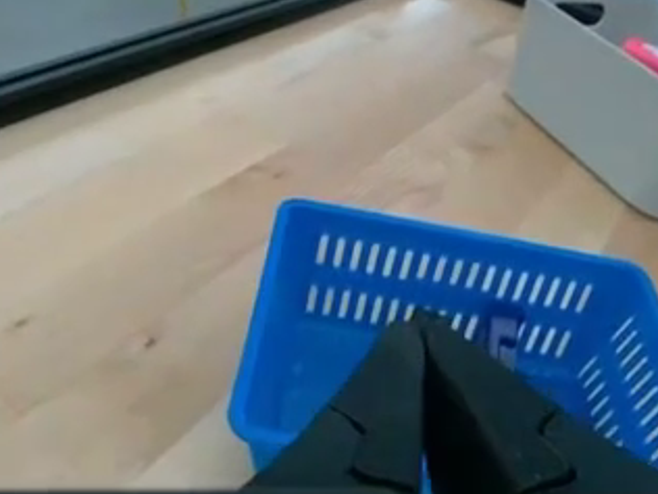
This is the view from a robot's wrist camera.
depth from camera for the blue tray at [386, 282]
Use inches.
11.2 inches
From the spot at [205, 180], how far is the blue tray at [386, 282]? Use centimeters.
13.8 centimeters
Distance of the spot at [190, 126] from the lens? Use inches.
16.3 inches
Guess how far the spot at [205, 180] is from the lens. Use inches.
14.7 inches
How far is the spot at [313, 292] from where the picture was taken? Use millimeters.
291 millimeters
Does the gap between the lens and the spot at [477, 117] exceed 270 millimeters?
yes
